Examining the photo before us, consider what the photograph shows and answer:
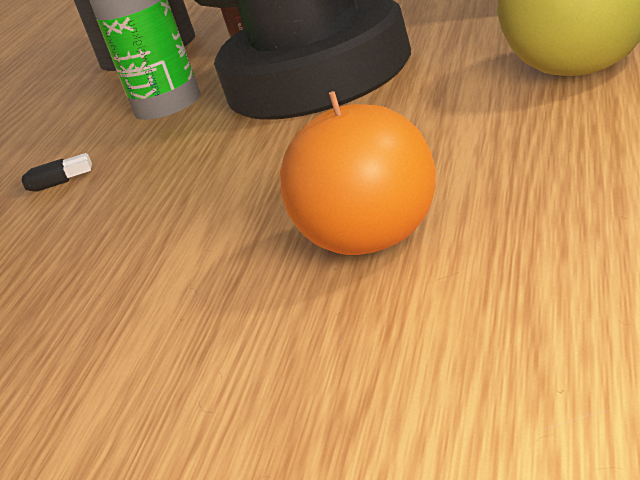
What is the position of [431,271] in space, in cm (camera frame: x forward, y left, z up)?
(44.8, -4.6, -1.3)

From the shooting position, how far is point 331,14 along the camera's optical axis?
64.7cm

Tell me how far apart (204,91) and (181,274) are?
0.259m

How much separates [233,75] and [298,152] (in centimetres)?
21.2

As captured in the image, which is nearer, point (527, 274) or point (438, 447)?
point (438, 447)

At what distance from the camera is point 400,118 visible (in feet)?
1.507

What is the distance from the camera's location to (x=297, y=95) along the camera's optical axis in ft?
2.090

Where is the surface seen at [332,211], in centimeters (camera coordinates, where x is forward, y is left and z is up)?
(44.4, -0.5, 1.2)

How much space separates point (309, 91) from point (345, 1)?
6.3cm

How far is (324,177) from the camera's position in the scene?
442mm

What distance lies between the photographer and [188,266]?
0.516 meters

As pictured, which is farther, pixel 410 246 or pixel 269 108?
pixel 269 108

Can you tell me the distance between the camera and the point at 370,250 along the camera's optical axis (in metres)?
0.460

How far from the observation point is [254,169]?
59.7 centimetres

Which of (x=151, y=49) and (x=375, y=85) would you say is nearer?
(x=375, y=85)

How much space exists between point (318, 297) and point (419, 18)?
34.6 centimetres

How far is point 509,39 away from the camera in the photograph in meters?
0.572
